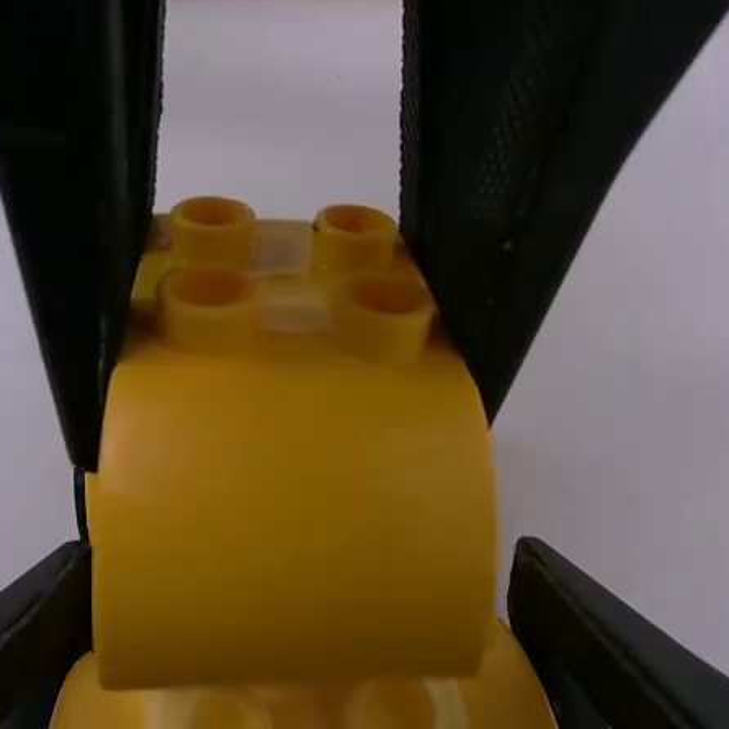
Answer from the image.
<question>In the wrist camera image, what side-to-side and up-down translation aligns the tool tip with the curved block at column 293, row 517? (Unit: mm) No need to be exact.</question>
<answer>1 mm left / 37 mm up</answer>
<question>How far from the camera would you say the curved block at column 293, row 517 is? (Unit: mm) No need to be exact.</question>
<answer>around 52 mm</answer>
